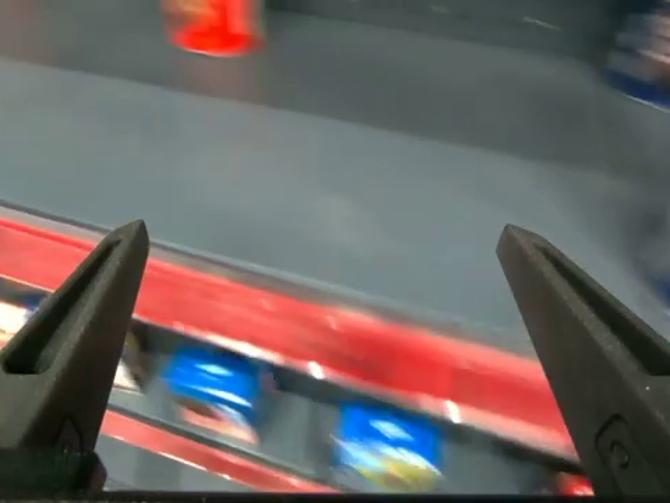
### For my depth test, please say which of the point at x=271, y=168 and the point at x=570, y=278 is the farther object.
The point at x=271, y=168 is farther.

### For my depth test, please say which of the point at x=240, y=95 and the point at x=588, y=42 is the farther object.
The point at x=588, y=42 is farther.

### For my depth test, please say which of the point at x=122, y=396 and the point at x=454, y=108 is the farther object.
The point at x=122, y=396 is farther.

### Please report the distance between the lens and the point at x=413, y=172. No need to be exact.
The camera is 30 cm from the point at x=413, y=172.

